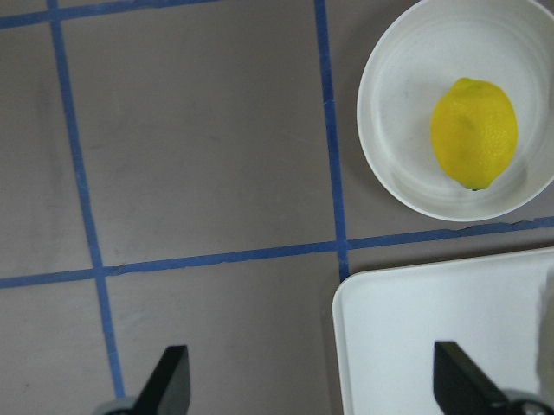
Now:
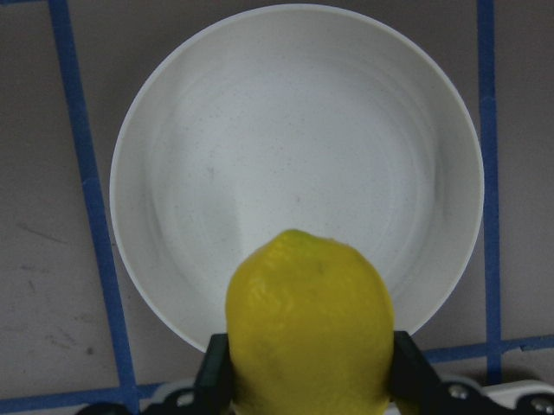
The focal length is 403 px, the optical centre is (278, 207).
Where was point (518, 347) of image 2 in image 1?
out of view
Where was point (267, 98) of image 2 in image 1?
[443, 46]
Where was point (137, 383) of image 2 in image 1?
[347, 238]
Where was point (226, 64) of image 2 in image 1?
[422, 24]
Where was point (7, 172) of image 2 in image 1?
[278, 97]
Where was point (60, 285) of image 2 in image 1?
[304, 171]
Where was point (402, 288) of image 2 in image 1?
[527, 170]
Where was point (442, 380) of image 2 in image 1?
on the gripper
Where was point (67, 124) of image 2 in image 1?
[317, 66]
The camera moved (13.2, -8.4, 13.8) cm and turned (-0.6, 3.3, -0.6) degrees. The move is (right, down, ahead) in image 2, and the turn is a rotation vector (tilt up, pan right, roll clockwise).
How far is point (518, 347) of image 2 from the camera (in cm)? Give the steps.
Match in image 1: out of view, so can't triangulate
Depth by eye ≈ 26.4 cm
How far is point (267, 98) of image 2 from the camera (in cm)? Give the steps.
Match in image 1: (443, 46)
Lens distortion: small
With the camera's turn undone = (443, 46) rotated by (0.6, -3.3, 0.6) degrees = (419, 46)
Disparity in x = 419 - 267 = 152 px
Pixels from centre = 419 - 278 = 141 px
Depth = (focal length * move right - pixels from centre * move ahead) / disparity = (403 * 13.2 - 141 * 13.8) / 152 = (5319.6 - 1945.8) / 152 = 3373.8 / 152 = 22.2 cm
